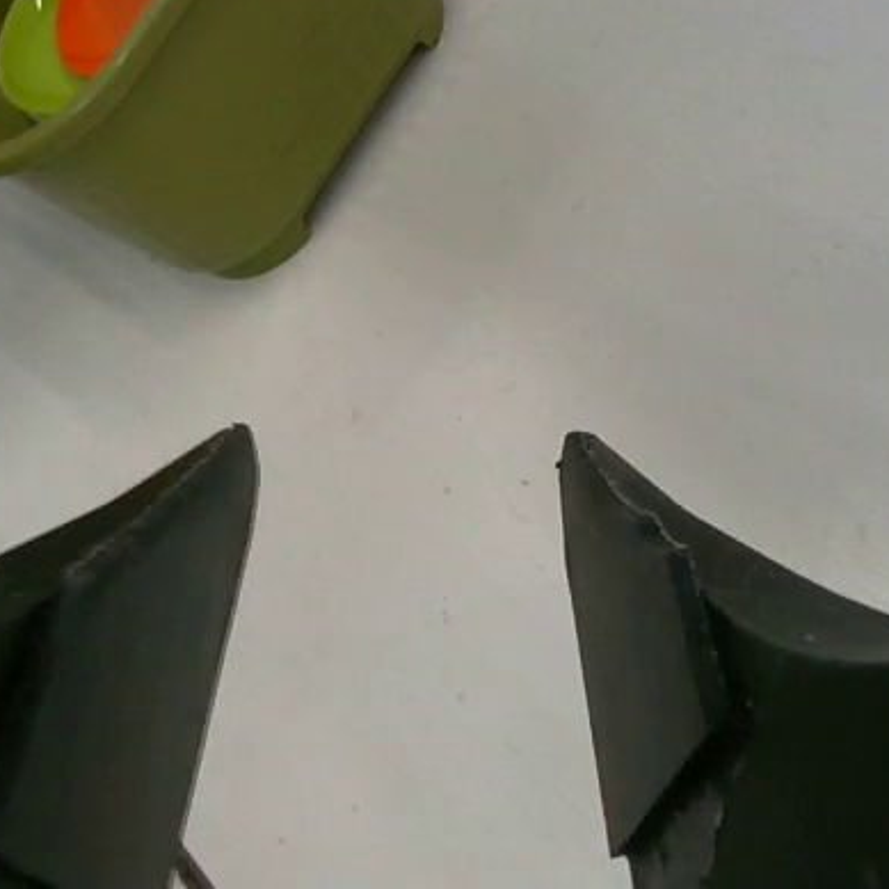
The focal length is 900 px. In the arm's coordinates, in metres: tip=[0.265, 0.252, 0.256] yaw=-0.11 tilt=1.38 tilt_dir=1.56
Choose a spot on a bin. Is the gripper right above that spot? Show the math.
Bin: at (170, 90)
Where the gripper would land: (698, 651)
Error right in the image ~ -0.168 m
Error up in the image ~ 0.221 m
Image right, in the arm's axes = (cos(yaw), sin(yaw)) = (cos(-0.11), sin(-0.11)) = (0.994, -0.110)
Image up, in the arm's axes = (-sin(yaw), cos(yaw)) = (0.110, 0.994)
Move = error right * image right + error up * image up = -0.168 * (0.994, -0.110) + 0.221 * (0.110, 0.994) = (-0.143, 0.238) m
Goal = tip + move = (0.265, 0.252) + (-0.143, 0.238) = (0.122, 0.490) m
Length of the move = sqrt((-0.143)**2 + 0.238**2) = 0.278 m
Lined up (within 0.02 m)? 0.278 >= 0.02, so no
